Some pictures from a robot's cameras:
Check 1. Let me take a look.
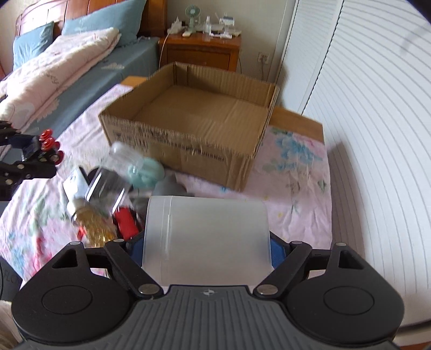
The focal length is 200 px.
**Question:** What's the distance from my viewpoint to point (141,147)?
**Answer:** 29.7 cm

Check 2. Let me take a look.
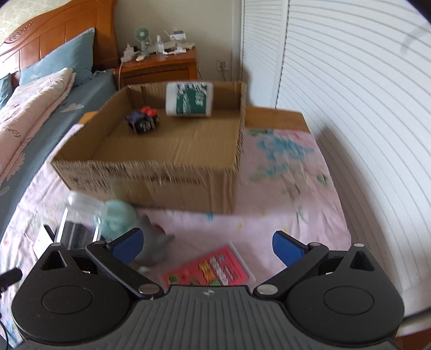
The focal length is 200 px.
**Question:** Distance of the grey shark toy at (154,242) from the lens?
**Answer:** 18.2 cm

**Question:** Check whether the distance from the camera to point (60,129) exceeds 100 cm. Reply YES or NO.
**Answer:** NO

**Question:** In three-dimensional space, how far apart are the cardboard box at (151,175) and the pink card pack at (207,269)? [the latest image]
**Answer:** 11.2 cm

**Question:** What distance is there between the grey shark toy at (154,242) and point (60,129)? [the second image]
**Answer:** 70.8 cm

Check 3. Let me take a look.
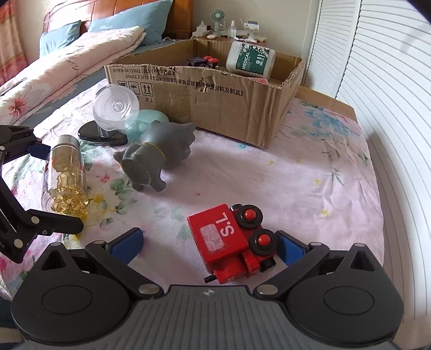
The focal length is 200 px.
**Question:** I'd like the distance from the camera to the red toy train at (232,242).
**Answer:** 12.0 cm

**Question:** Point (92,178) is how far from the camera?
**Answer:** 19.0 cm

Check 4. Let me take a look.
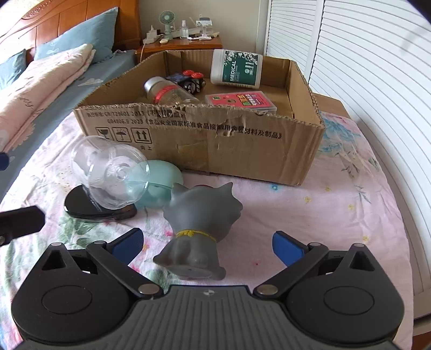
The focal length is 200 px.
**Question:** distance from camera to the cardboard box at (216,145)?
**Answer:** 17.5 cm

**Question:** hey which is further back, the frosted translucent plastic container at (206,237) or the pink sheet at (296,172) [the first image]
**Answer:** the pink sheet

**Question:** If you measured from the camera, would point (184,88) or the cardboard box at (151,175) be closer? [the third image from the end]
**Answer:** the cardboard box at (151,175)

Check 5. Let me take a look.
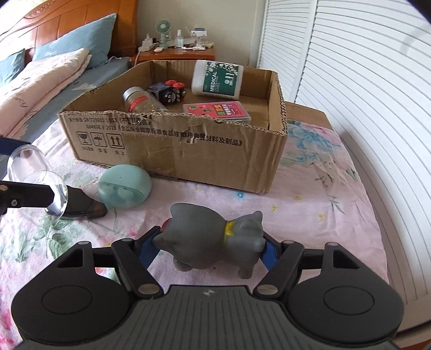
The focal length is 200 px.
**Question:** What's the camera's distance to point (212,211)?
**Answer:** 13.0 cm

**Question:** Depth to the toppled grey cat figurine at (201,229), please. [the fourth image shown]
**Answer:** 13.1 cm

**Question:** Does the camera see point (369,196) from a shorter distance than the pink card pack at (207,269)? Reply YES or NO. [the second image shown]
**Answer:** NO

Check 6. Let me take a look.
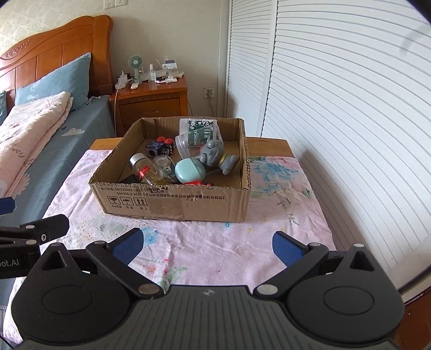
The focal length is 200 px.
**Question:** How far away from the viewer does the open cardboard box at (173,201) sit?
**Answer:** 29.0 cm

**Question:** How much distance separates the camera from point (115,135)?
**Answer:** 115.3 cm

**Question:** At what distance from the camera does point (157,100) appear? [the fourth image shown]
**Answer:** 21.1 cm

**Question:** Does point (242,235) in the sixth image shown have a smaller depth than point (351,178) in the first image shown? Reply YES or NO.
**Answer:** YES

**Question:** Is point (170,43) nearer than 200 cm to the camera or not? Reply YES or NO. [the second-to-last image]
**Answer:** YES

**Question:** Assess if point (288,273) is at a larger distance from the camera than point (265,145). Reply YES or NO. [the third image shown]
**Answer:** NO

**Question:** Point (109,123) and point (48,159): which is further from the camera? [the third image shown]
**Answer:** point (109,123)

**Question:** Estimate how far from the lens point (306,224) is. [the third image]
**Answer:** 15.7 cm

